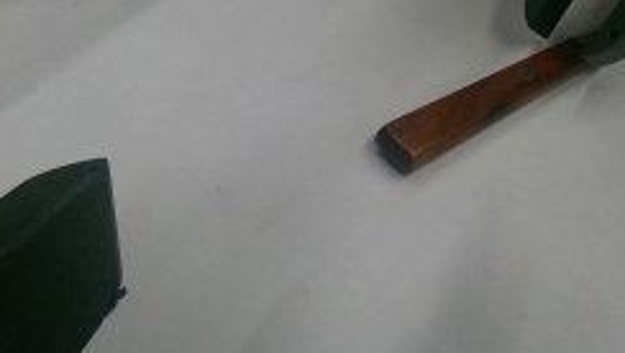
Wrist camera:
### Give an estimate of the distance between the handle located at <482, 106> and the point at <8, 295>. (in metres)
Approx. 0.150 m.

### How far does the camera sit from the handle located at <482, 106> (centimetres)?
Approx. 17.9 cm.

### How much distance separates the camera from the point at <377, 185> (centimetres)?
Approx. 16.6 cm.

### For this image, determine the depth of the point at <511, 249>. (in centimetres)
Approx. 15.7 cm.

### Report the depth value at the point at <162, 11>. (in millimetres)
Approx. 206 mm.

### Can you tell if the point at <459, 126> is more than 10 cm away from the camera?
Yes.

